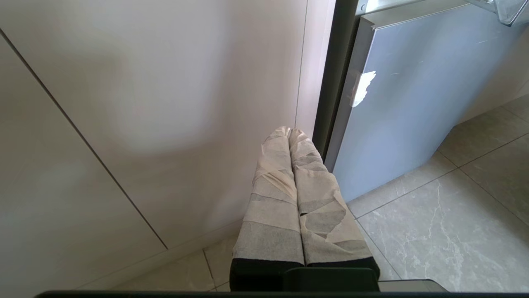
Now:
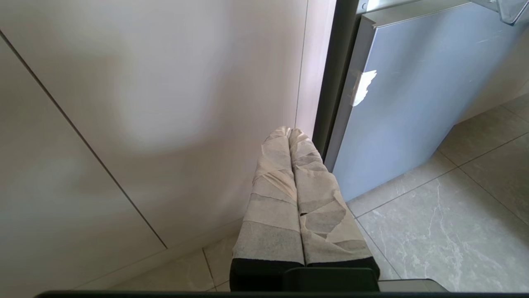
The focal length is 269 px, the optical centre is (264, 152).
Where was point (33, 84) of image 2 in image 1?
[34, 85]
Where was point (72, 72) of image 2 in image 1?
[73, 73]
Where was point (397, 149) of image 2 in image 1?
[397, 149]
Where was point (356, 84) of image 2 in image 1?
[356, 85]
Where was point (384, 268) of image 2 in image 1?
[384, 269]
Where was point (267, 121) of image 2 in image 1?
[267, 122]
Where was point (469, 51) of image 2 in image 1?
[468, 52]
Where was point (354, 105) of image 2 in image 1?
[354, 106]
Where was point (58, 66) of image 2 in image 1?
[59, 67]
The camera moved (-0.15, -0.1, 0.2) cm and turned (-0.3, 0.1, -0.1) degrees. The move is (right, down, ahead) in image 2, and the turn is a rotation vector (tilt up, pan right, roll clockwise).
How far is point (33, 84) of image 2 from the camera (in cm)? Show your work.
Match in image 1: (34, 85)
Lens distortion: small
Corrected for the turn = (34, 85) rotated by (0.3, -0.1, 0.1) degrees = (33, 83)
Shift in y = 83 - 84 = -1 px, too small to triangulate
Depth ~ 33.2 cm
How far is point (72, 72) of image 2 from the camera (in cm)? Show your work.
Match in image 1: (73, 73)
Lens distortion: small
Corrected for the turn = (73, 73) rotated by (0.3, -0.1, 0.1) degrees = (72, 71)
Shift in y = 71 - 72 = -1 px, too small to triangulate
Depth ~ 34.7 cm
